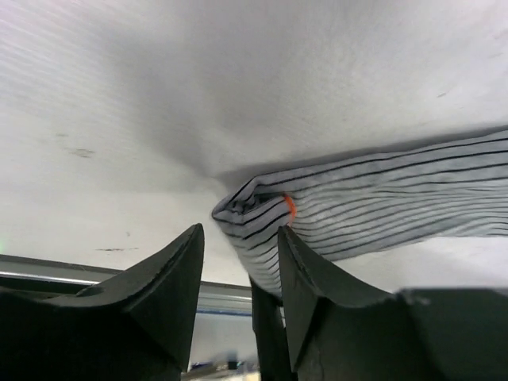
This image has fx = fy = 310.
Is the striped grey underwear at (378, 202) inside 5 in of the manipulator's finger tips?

yes

